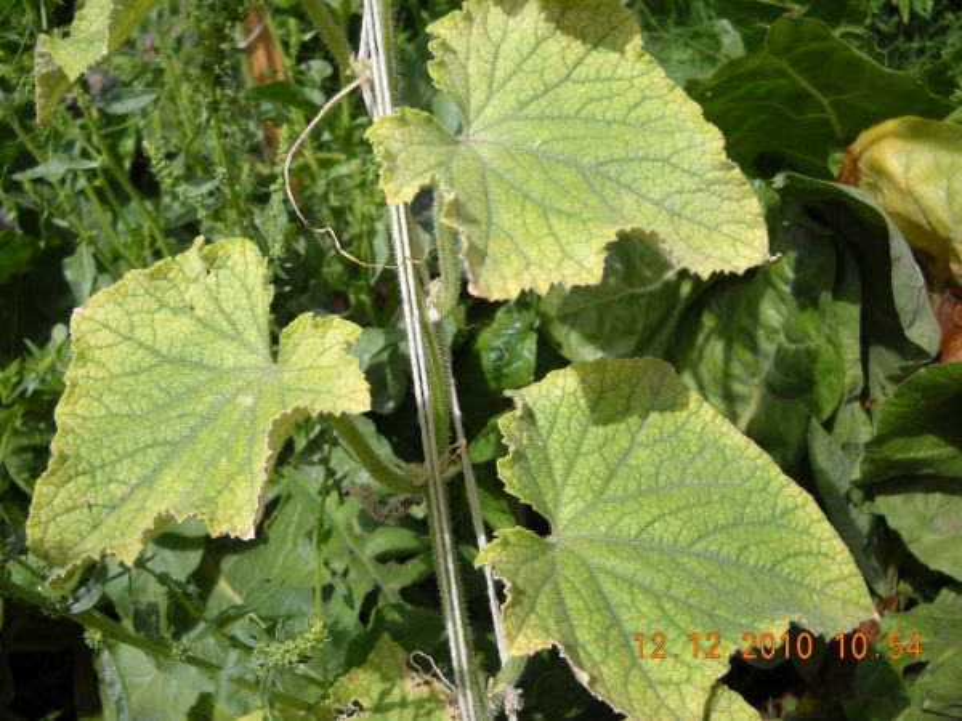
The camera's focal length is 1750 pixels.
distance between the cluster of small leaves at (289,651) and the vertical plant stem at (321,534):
4 inches
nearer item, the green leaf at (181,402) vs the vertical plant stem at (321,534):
The green leaf
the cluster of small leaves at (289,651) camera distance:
28 inches
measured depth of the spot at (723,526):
29 inches
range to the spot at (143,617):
34 inches
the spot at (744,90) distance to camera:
36 inches
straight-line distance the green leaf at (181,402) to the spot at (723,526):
9 inches
